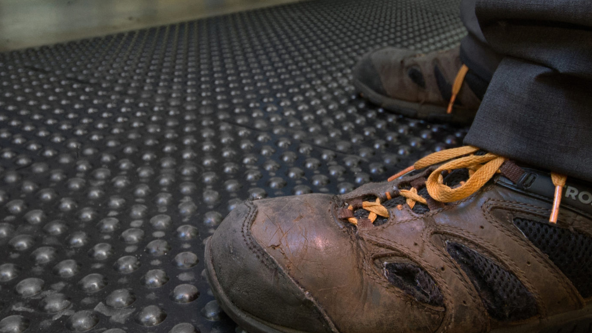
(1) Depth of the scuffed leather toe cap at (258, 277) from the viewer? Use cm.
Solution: 36.8 centimeters
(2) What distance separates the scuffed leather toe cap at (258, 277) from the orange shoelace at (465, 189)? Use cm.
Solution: 12.6 centimeters
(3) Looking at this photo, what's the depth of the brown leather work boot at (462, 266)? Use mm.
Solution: 375 millimeters
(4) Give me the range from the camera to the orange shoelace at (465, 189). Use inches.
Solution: 14.9 inches
